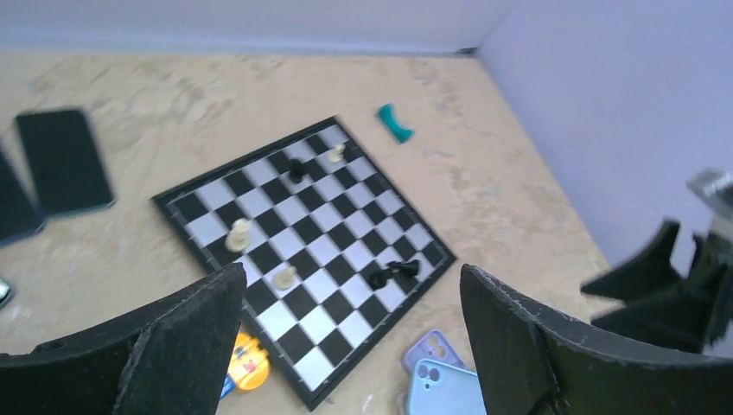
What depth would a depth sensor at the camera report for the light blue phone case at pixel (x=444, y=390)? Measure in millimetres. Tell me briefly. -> 489 mm.
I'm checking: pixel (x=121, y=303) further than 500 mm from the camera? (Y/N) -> N
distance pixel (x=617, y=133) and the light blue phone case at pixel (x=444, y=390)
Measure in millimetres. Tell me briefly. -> roughly 623 mm
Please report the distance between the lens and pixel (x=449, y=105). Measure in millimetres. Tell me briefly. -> Roughly 818 mm from the viewpoint.
